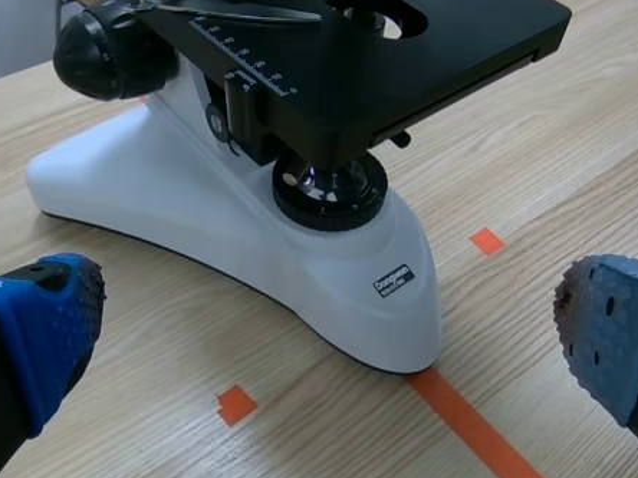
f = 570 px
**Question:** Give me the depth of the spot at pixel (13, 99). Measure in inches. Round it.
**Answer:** Roughly 19 inches.

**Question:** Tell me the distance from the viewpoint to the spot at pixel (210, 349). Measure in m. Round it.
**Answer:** 0.34 meters, roughly.

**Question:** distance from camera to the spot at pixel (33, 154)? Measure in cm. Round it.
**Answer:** I'd say 45 centimeters.

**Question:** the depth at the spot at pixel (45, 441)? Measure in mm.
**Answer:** Its depth is about 294 millimeters.

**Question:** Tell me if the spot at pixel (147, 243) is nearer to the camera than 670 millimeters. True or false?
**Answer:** true

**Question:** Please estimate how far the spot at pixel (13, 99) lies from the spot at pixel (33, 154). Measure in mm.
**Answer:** About 81 millimeters.

